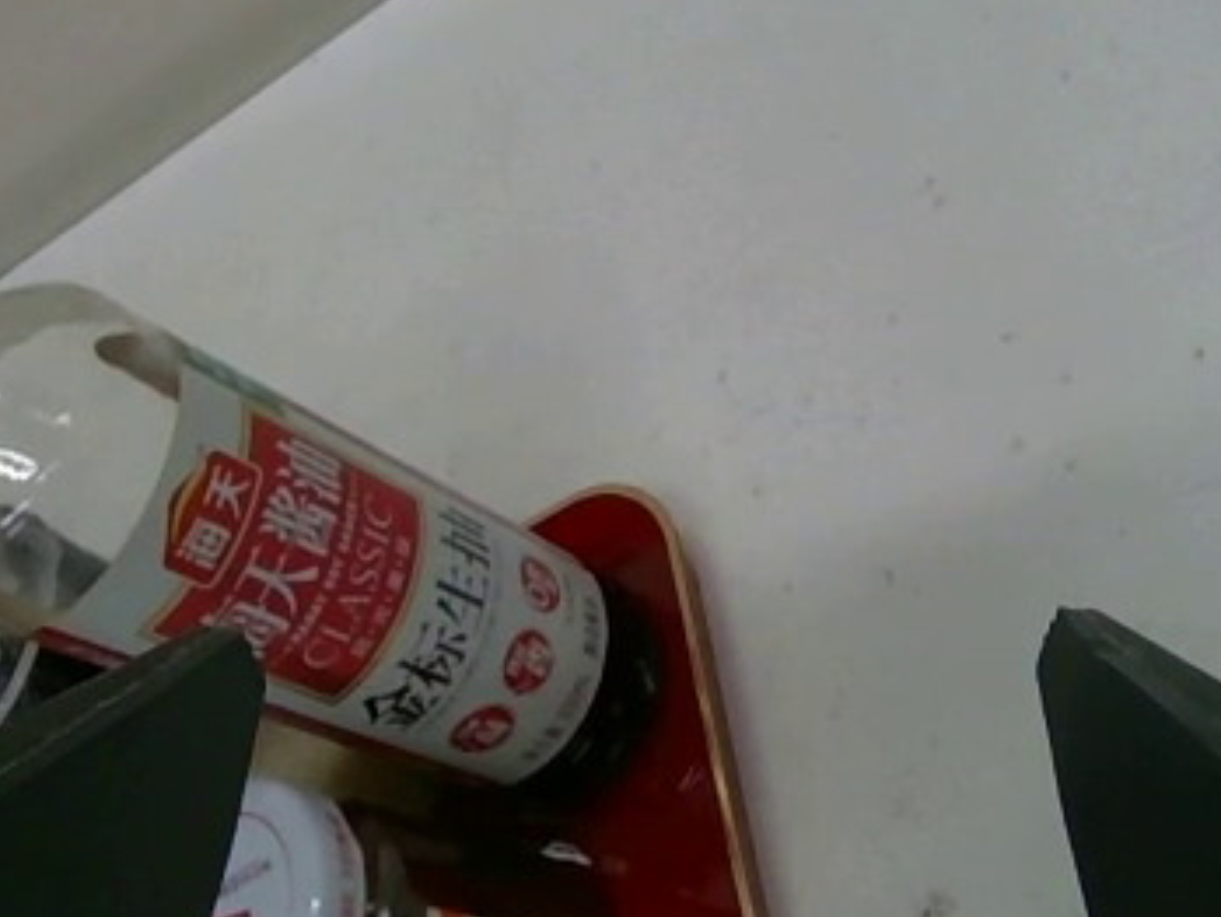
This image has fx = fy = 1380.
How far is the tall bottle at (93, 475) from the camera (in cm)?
24.7
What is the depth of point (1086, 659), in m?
0.13
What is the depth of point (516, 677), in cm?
31.0
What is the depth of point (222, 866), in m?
0.14
